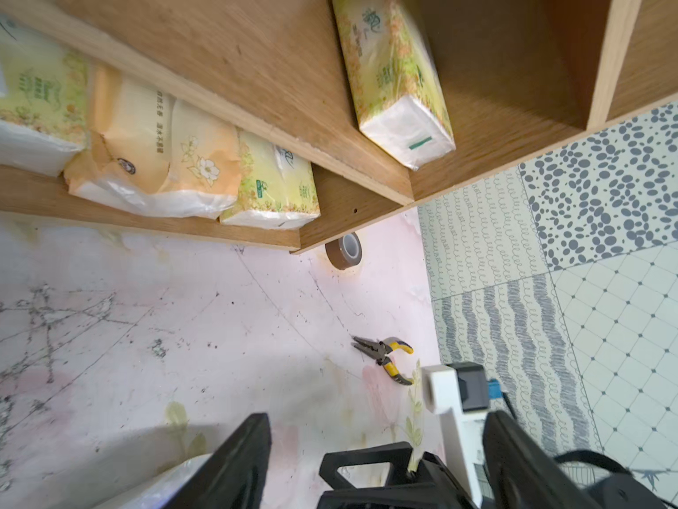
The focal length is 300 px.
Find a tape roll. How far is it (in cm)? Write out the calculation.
Location: (345, 248)
Edge pixels: (329, 259), (361, 245)
Apparent size = √((361 − 329)² + (259 − 245)²) = 35 px
Actual size ≈ 5.4 cm
Depth = focal length × actual size ÷ apparent size = 300 × 5.4 ÷ 35 = 46.3 cm
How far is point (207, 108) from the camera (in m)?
0.125
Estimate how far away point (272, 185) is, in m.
0.281
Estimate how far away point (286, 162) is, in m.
0.310
